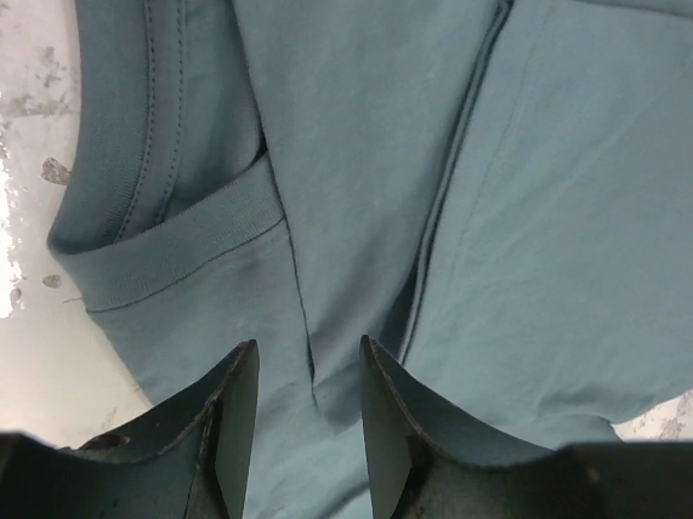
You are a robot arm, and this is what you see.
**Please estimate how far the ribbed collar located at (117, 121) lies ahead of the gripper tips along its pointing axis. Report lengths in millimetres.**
45 millimetres more.

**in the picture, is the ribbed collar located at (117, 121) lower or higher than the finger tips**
The ribbed collar located at (117, 121) is higher in the picture.

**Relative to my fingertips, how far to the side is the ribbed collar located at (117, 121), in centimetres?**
5.5 centimetres left or so.

